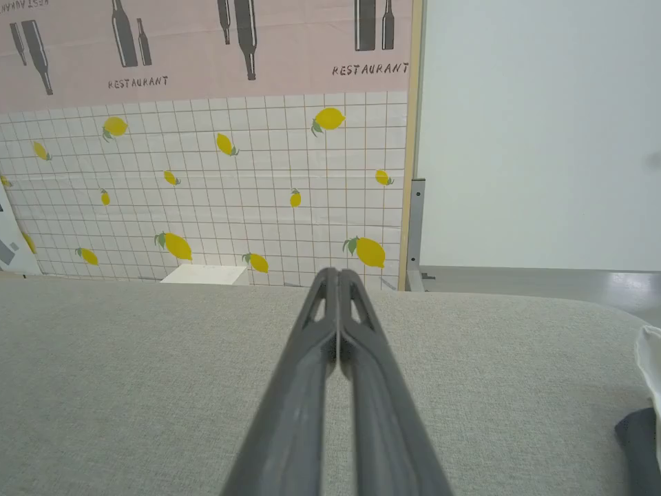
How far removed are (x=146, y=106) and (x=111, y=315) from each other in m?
0.705

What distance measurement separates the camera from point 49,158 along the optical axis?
1.006 meters

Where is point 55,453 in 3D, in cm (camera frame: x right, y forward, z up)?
(-21.0, 24.6, -15.7)

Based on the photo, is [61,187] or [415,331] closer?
[415,331]

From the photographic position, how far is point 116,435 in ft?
0.852

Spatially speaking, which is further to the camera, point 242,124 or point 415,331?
point 242,124

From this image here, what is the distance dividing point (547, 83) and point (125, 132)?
1168 millimetres

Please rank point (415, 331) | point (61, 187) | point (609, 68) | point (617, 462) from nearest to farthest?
point (617, 462) < point (415, 331) < point (609, 68) < point (61, 187)

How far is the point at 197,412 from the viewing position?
0.279 meters

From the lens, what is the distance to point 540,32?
2.822ft

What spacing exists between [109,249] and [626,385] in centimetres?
129.9

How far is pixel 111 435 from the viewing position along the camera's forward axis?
0.853ft

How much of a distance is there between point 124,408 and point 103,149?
3.087ft

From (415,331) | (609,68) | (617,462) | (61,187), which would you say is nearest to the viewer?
(617,462)

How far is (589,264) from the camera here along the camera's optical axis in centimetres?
108.4

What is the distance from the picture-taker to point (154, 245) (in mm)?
1080

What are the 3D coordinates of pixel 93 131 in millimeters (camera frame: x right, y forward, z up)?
(-683, 949, 335)

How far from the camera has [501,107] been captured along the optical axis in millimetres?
943

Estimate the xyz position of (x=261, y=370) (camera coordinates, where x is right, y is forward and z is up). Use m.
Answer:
(-0.066, 0.321, -0.117)

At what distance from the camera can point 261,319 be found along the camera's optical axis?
40.5 cm

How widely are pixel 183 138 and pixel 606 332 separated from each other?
981 mm

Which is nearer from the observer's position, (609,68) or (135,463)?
(135,463)

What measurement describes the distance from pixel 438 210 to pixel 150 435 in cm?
99.4
